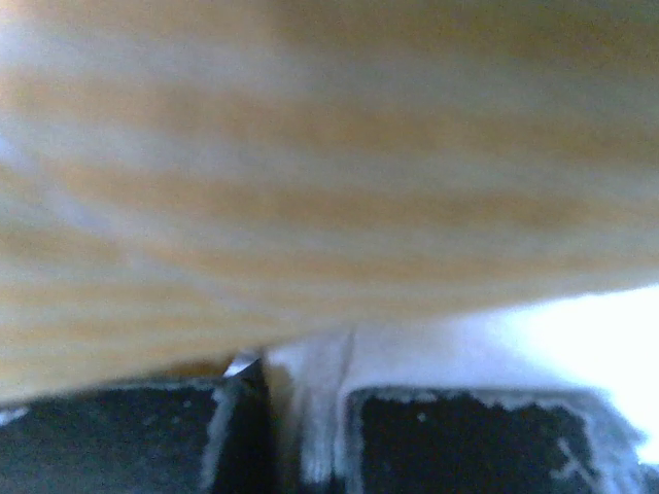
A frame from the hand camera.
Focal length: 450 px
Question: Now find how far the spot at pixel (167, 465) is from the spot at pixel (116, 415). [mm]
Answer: About 6 mm.

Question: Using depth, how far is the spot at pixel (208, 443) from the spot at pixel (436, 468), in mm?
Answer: About 16 mm.

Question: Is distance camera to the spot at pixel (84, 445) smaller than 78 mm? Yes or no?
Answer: Yes.

